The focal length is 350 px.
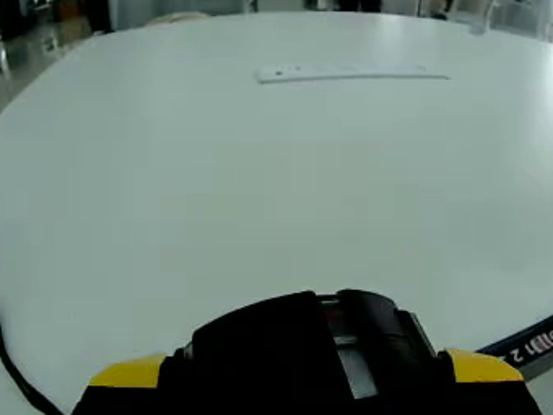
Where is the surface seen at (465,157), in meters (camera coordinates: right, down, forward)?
(0.178, -0.047, 0.290)

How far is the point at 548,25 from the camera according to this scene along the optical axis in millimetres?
2618

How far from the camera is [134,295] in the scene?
0.187 meters

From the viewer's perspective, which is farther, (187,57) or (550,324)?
(187,57)

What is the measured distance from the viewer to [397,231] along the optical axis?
0.720 ft

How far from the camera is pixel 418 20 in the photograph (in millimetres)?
928

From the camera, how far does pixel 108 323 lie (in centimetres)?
17.2

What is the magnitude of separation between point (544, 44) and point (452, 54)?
79.1 centimetres

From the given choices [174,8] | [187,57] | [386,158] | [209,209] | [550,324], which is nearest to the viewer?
[550,324]

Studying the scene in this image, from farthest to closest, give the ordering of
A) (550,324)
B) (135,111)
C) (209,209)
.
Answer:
1. (135,111)
2. (209,209)
3. (550,324)

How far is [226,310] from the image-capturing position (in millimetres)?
180

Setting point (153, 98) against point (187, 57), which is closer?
point (153, 98)

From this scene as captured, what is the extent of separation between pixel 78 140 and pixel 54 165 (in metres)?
0.047

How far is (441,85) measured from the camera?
0.439 metres

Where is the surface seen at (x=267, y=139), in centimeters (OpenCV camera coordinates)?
(-0.9, -6.3, 31.7)

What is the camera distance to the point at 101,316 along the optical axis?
0.175 metres

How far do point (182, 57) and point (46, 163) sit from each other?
332 millimetres

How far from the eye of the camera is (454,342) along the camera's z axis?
154 millimetres

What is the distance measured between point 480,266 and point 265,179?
16.8cm

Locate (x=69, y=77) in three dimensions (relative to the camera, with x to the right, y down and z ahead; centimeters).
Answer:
(-39.6, -23.1, 53.1)

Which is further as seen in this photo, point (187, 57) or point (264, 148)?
point (187, 57)

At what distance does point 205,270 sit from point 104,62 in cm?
57.5

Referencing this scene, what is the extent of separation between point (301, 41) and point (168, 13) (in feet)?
2.094
